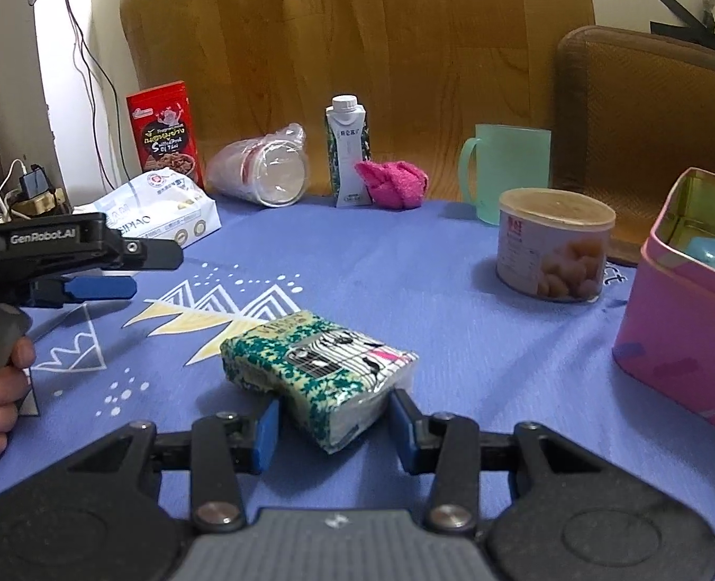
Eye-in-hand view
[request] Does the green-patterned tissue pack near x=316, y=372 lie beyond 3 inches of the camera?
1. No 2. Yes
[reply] 2
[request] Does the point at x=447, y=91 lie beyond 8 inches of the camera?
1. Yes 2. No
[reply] 1
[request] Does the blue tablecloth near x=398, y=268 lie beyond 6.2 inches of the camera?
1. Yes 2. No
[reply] 1
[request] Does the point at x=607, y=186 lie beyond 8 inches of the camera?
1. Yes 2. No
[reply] 1
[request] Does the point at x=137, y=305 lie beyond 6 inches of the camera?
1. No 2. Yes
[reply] 2
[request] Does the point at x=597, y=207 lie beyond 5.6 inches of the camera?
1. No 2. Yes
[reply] 2
